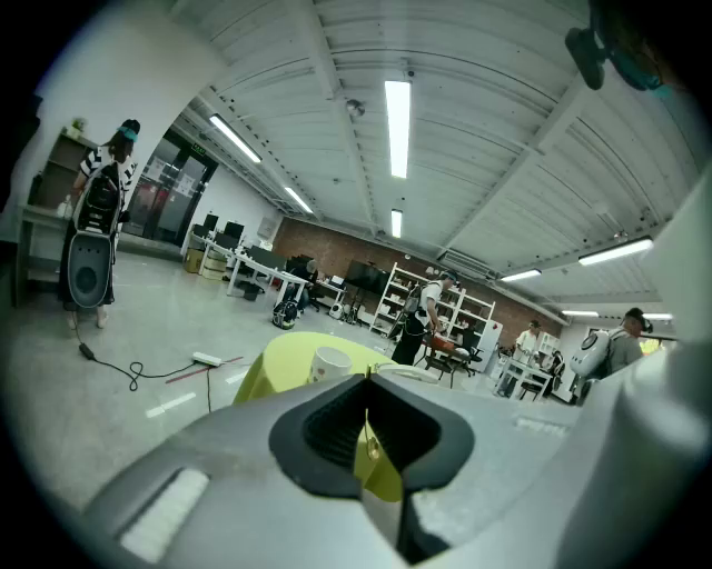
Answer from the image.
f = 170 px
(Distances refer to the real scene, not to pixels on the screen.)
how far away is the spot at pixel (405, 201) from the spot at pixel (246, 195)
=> 4.2 meters
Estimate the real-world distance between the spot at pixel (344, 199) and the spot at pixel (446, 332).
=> 4.1 meters
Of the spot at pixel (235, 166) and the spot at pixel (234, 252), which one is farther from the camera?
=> the spot at pixel (235, 166)
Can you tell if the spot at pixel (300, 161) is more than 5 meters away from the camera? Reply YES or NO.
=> NO
